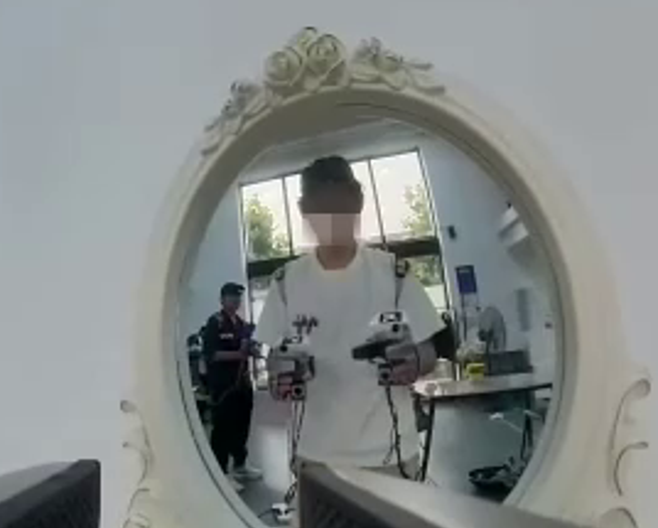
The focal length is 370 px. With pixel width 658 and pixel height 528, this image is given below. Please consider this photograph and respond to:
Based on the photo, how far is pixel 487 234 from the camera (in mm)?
420

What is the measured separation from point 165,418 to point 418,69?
519 mm

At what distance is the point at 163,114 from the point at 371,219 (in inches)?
13.79

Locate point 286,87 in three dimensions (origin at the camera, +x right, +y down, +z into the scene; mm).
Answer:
(-43, -218, 438)

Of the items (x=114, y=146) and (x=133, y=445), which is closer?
(x=133, y=445)

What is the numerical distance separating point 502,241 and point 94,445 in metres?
0.626

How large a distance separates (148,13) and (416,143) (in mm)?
547

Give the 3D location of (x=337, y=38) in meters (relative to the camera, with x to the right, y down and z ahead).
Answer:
(0.024, -0.274, 0.431)

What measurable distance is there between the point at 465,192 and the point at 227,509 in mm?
470

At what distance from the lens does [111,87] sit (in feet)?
1.830

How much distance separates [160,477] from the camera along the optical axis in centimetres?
40.3

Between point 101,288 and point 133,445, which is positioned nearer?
point 133,445

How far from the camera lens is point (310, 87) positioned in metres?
0.438

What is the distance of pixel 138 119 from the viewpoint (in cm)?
52.3

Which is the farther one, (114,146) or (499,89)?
(114,146)

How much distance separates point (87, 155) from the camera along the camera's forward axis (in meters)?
0.548

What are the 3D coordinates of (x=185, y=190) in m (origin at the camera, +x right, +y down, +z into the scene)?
(-0.182, -0.099, 0.453)

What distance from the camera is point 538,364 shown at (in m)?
0.383

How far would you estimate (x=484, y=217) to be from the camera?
1.388 ft

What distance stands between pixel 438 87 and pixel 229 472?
20.39 inches

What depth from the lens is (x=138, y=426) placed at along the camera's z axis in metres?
0.418
